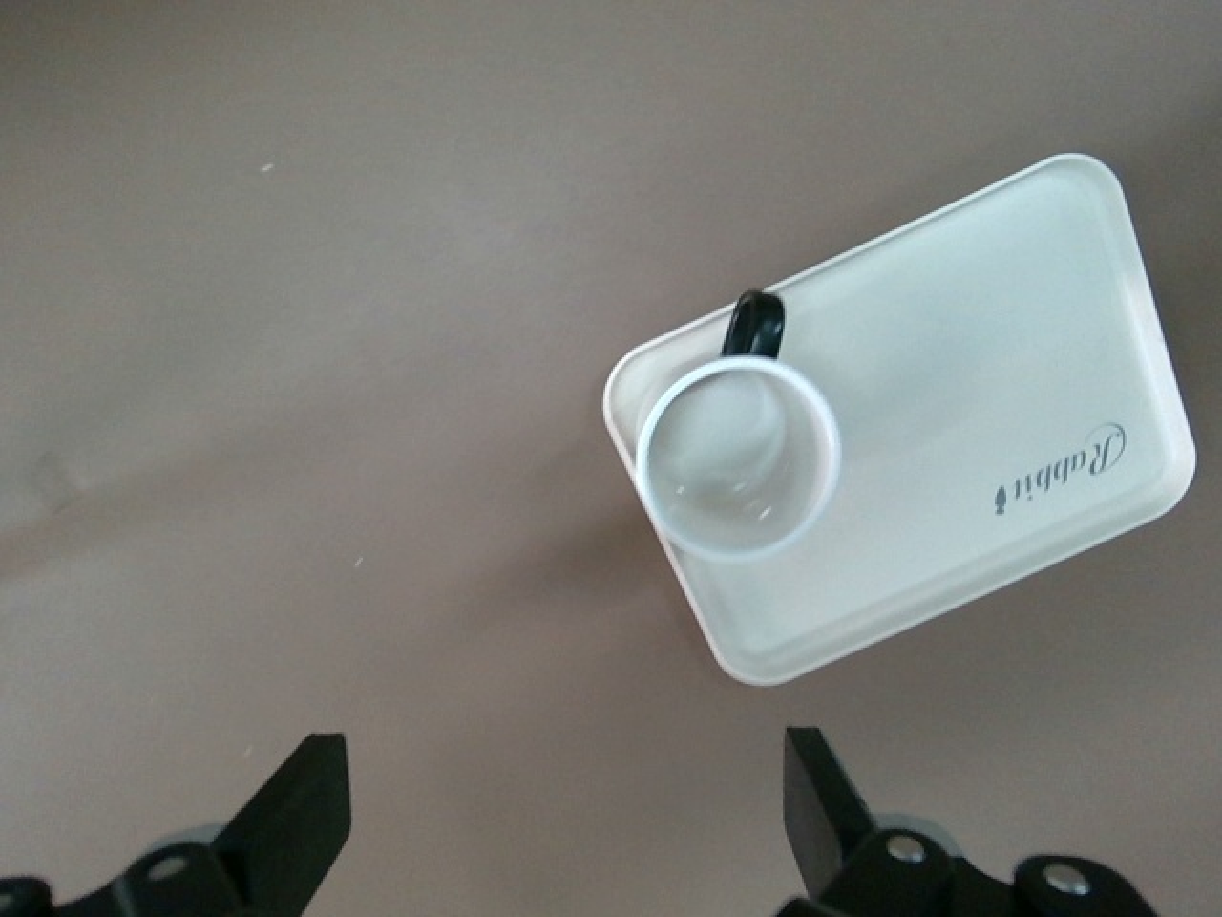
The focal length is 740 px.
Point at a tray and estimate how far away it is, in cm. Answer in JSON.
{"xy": [982, 348], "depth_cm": 42.5}
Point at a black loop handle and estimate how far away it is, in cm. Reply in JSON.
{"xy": [757, 323], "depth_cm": 38.7}
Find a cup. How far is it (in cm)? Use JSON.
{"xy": [739, 440], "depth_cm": 42.9}
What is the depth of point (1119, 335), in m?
0.426
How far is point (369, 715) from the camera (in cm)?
45.4
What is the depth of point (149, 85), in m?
0.380
